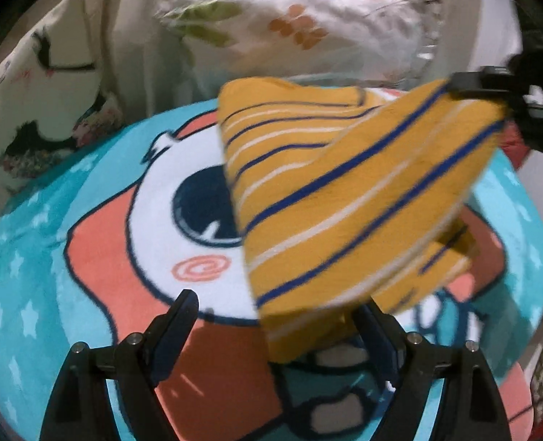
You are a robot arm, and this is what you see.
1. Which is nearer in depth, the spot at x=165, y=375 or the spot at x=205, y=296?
spot at x=165, y=375
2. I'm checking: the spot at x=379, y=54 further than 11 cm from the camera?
yes
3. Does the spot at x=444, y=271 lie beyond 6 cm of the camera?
yes
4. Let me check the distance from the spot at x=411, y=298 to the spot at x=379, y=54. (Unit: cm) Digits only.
37.6
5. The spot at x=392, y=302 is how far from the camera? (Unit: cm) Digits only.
13.5
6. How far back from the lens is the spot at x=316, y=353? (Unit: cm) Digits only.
13.1
